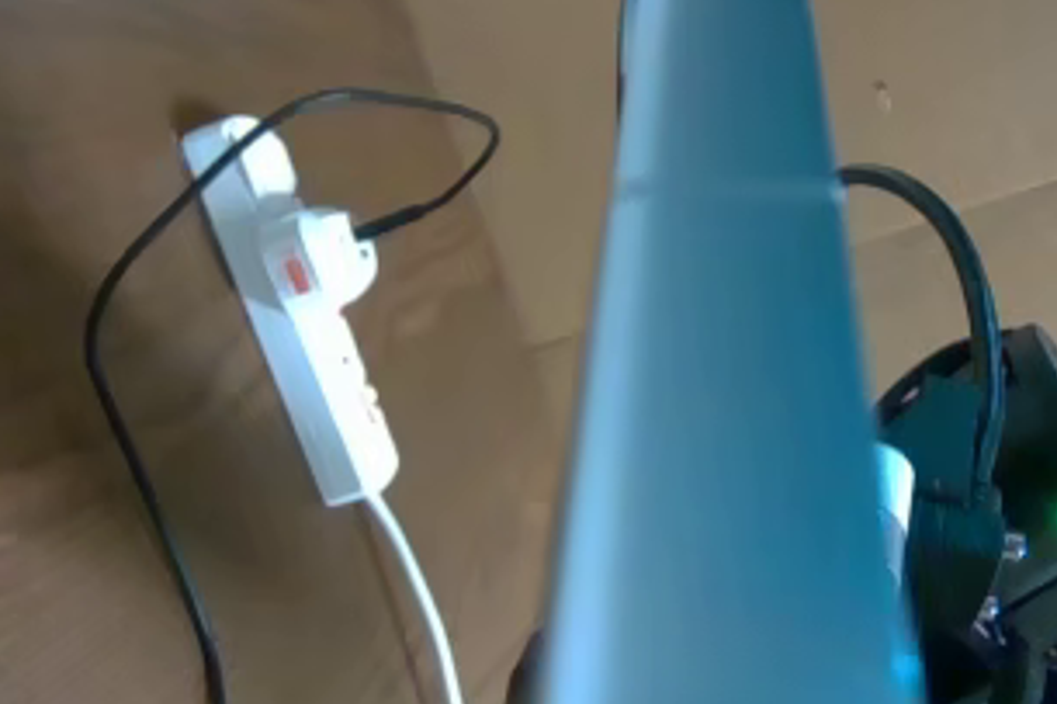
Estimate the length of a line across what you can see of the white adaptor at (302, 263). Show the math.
True size ≈ 19.2 cm
Edges: (253, 143), (390, 476)
Apparent size = √((390 − 253)² + (476 − 143)²) = 360 px
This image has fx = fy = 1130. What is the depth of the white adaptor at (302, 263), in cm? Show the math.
Distance = focal length × true size / apparent size = 1130 × 19.2 / 360 = 60.3 cm
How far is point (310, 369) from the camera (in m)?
0.587
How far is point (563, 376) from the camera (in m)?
1.034
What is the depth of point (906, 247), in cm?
94.6
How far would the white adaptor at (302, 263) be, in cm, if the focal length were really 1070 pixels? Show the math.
Distance = focal length × true size / apparent size = 1070 × 19.2 / 360 = 57.1 cm
